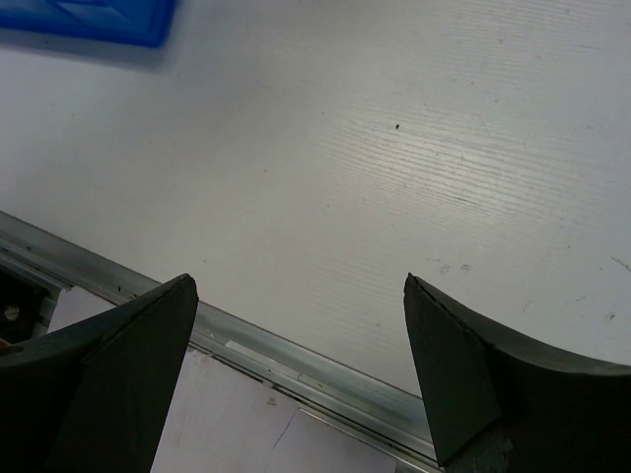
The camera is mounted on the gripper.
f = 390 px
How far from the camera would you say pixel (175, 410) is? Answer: about 14 inches
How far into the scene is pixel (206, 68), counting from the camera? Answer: about 15 inches
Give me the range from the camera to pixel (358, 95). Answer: about 13 inches
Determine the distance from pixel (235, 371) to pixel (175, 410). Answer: about 3 inches
